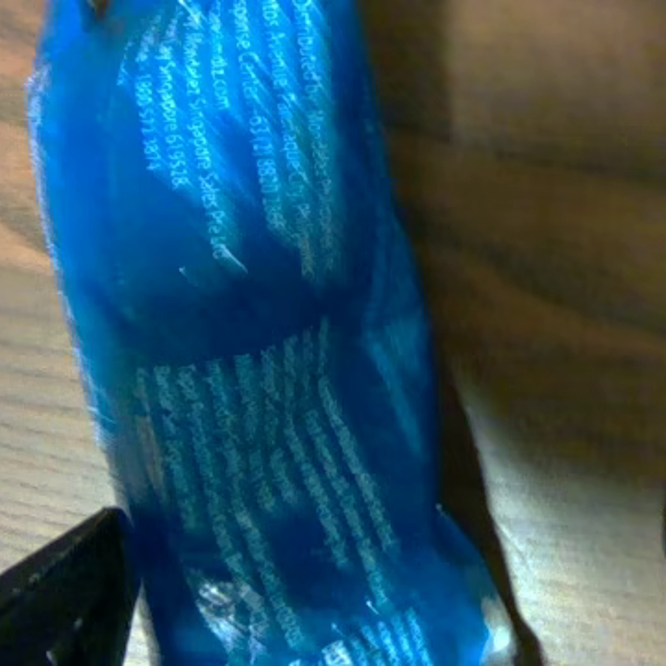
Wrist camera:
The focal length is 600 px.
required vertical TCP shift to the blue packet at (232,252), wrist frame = Up by 4.8cm.
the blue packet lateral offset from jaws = Left by 2.0cm.
